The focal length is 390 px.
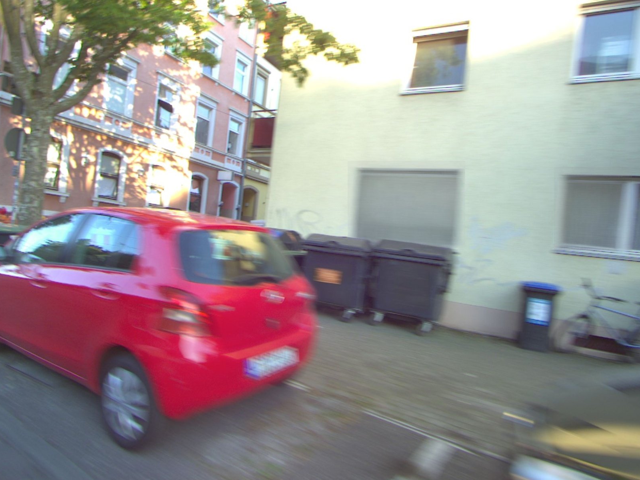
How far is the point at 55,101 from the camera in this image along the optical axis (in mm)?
7230

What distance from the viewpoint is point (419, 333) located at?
6.75m

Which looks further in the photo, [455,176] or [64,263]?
[455,176]

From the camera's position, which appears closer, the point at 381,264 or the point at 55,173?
the point at 381,264

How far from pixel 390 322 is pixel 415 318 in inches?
33.4

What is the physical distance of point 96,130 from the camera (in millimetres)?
17168

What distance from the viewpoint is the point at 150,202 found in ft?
70.4

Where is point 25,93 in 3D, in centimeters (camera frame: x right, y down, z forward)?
(-486, -233, 663)

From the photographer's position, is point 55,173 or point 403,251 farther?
point 55,173

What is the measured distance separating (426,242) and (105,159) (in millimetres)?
16012

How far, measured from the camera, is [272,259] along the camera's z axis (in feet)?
10.7

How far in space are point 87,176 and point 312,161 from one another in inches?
505

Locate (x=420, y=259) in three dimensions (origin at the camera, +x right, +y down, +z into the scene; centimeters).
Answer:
(166, 31, 647)

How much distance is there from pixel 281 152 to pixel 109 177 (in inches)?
487

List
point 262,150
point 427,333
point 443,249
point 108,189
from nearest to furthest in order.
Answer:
1. point 427,333
2. point 443,249
3. point 262,150
4. point 108,189

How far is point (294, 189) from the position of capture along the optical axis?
29.9 ft

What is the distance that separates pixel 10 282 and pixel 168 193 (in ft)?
60.2

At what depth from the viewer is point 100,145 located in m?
17.5

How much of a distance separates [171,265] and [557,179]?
6585mm

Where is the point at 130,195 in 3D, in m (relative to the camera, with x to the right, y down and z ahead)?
(-9.01, -2.00, 18.90)

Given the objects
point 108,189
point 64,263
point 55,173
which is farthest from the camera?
point 108,189

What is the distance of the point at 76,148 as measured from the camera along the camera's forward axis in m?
16.7

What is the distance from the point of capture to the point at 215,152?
23273 millimetres
